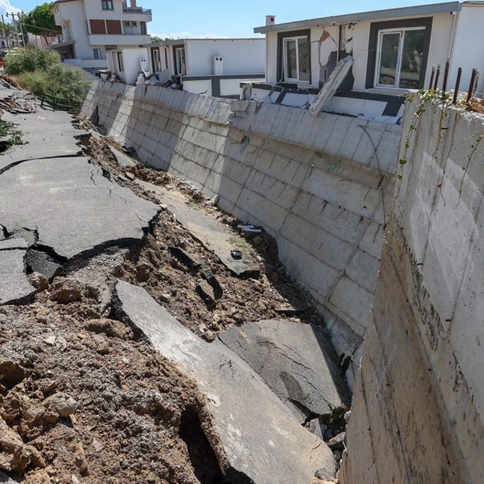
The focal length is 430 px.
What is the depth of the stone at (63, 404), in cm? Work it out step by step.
Endpoints: (49, 396), (74, 413)
Real size ≈ 25.9 cm
Apparent size = √((74 − 49)² + (413 − 396)²) = 30 px
Depth = focal length × real size ÷ apparent size = 430 × 25.9 ÷ 30 = 371.2 cm
